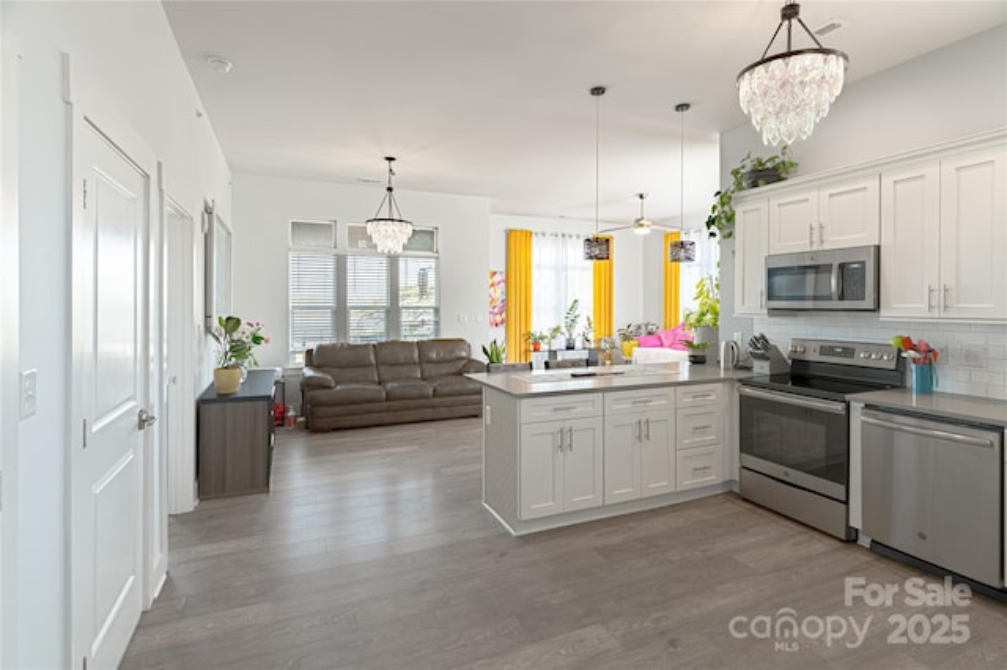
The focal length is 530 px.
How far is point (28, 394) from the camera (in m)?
1.41
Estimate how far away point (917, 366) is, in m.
3.23
